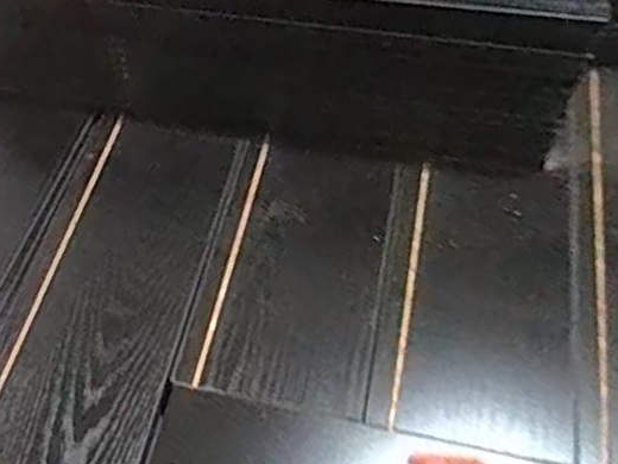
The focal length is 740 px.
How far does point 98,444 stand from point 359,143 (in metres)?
0.428

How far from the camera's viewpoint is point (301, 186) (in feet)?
2.657

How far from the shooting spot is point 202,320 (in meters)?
0.703

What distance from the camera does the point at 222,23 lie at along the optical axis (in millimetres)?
763

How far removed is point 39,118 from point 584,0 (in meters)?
0.584

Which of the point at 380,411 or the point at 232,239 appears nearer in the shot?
the point at 380,411

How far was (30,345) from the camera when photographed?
678mm

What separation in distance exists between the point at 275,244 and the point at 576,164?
0.330 m

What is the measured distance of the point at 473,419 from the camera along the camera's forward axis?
2.167 feet

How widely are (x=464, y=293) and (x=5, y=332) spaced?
44.8cm

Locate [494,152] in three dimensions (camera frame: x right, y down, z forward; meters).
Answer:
(0.192, -0.082, 0.800)

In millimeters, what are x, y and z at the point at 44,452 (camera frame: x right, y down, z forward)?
(-230, 192, 618)

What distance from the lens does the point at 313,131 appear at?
0.846 meters

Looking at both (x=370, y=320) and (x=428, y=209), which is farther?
(x=428, y=209)

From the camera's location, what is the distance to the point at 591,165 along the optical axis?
0.820 metres

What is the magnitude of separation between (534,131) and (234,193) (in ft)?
1.021

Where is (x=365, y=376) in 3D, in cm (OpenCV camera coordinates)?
(5.1, 13.2, 68.1)

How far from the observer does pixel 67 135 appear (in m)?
0.841

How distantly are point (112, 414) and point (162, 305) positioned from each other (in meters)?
0.118

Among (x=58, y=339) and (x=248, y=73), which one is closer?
(x=58, y=339)

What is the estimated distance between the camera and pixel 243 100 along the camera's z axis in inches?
32.87
